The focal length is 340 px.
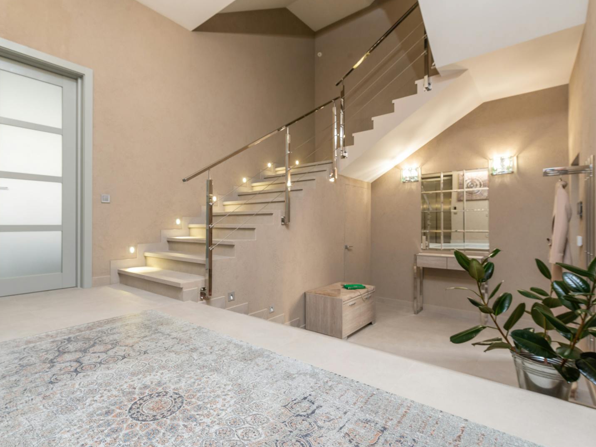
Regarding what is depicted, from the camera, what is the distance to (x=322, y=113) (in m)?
6.97

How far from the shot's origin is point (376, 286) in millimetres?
5678

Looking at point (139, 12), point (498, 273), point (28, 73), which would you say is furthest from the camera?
point (498, 273)

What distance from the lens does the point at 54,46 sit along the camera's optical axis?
327 cm

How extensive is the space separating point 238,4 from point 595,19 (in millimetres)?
4564

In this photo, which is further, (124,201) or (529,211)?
(529,211)

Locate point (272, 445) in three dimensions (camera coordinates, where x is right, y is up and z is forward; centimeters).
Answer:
(-8, -68, 102)

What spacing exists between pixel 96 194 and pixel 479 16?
408 cm

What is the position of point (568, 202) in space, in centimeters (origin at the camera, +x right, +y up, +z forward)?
(221, 17, 286)

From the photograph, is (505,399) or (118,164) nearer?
(505,399)

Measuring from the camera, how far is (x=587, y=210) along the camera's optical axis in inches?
98.8

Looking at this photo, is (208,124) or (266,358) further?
(208,124)

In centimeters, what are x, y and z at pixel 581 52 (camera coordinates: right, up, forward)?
(240, 146, 297)

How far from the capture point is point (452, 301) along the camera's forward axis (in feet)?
16.6

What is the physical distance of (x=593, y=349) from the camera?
2276 millimetres

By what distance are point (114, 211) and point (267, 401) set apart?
3.25 meters

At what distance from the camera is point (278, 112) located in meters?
6.13

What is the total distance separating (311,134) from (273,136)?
113 centimetres

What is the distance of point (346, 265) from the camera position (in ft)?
16.9

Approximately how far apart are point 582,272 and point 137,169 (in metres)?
4.08

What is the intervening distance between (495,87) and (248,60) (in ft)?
11.9

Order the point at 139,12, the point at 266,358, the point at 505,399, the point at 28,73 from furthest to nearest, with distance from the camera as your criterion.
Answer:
the point at 139,12, the point at 28,73, the point at 266,358, the point at 505,399

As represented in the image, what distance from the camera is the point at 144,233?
403 centimetres
